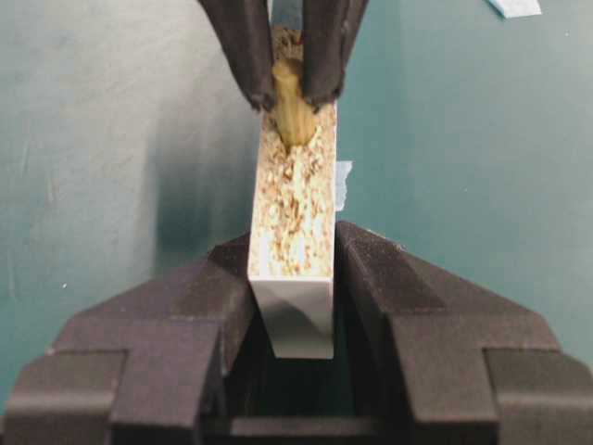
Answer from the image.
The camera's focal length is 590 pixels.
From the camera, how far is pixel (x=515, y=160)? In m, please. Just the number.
0.168
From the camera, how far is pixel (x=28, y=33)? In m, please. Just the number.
0.207
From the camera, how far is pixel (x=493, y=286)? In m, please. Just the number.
0.150
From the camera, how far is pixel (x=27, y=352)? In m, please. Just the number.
0.151
